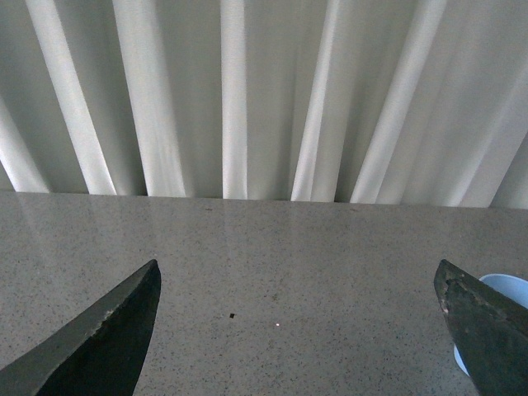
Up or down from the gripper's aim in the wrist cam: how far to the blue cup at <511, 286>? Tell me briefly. Estimate: 0.175 meters down.
